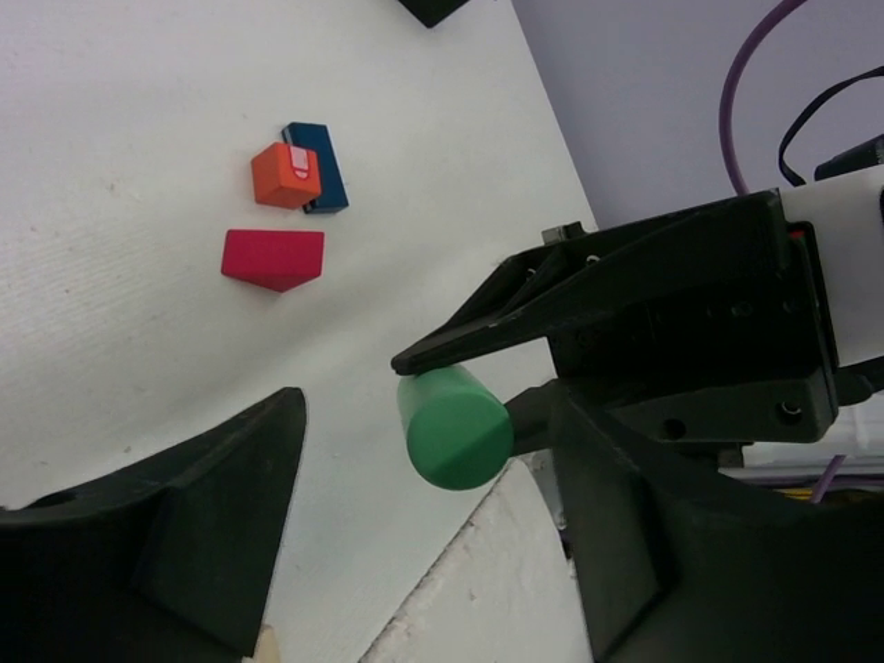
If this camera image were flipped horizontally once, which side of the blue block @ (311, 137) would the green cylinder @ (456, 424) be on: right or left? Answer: Left
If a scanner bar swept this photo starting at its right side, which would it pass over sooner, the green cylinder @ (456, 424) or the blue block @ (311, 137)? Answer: The green cylinder
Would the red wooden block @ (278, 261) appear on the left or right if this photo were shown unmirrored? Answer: Left
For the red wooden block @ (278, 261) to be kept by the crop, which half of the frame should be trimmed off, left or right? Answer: Right
